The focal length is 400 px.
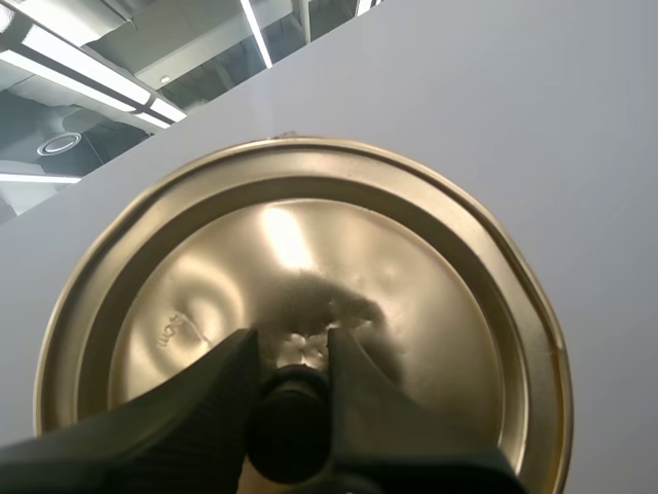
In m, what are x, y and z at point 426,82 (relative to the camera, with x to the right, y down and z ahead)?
(0.072, -0.130, 0.318)

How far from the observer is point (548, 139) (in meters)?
0.305

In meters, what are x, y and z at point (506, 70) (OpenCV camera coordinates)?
(0.136, -0.140, 0.317)

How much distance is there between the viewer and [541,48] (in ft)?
1.043

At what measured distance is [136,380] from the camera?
0.469 feet

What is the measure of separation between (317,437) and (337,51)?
0.304 metres

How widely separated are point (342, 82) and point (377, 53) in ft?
0.128

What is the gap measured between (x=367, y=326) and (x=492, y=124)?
23.6cm

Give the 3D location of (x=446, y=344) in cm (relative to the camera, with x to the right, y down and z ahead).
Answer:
(3.9, 3.5, 14.2)

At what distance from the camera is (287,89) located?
0.323 metres

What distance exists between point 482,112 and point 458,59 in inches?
1.98

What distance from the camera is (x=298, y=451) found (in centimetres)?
11.2

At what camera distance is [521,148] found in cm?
30.5

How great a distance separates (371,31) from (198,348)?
0.296 m

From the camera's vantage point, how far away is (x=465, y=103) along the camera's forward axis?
314 mm

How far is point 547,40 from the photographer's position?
319 millimetres

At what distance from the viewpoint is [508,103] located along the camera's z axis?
31.2cm

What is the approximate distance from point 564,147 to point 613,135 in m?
0.038
